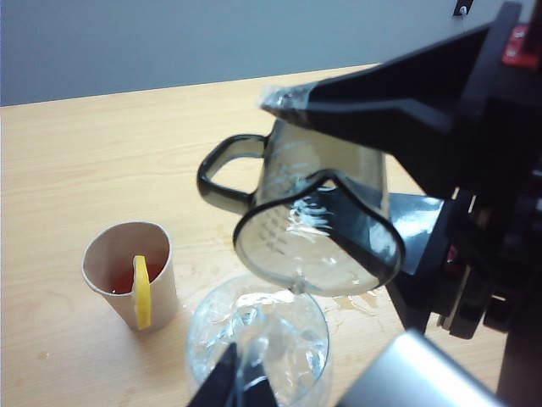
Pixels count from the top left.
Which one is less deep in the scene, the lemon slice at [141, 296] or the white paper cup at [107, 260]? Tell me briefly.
Going with the lemon slice.
